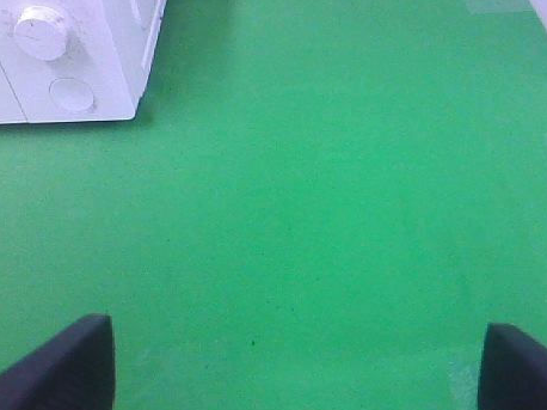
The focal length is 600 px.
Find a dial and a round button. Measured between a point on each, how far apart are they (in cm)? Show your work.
Dial: pixel (44, 31), depth: about 43.3 cm
Round button: pixel (72, 93), depth: about 49.4 cm
Difference across the image: about 3.3 cm
Depth difference = 49.4 - 43.3 = 6.1 cm
Distance = sqrt(difference across the image^2 + depth difference^2) = sqrt(3.3^2 + 6.1^2) = 6.9 cm
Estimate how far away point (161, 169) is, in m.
0.503
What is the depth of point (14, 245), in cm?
45.3
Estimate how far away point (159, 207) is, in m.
0.476
